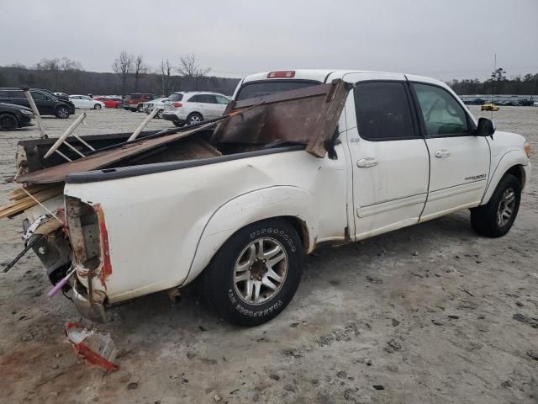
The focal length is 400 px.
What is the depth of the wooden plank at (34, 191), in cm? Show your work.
Edges: (8, 196), (59, 184)
Real size: about 38.4 cm
Apparent size = sqrt((59 - 8)^2 + (196 - 184)^2) = 52 px
Distance = focal length * real size / apparent size = 400 * 38.4 / 52 = 295.4 cm
